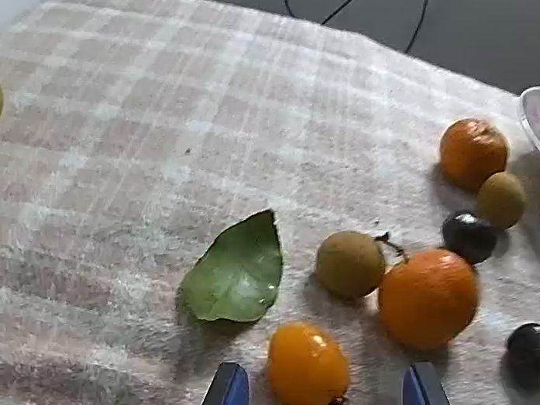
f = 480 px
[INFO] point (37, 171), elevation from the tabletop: 0.00 meters
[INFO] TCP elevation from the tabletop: 0.02 meters
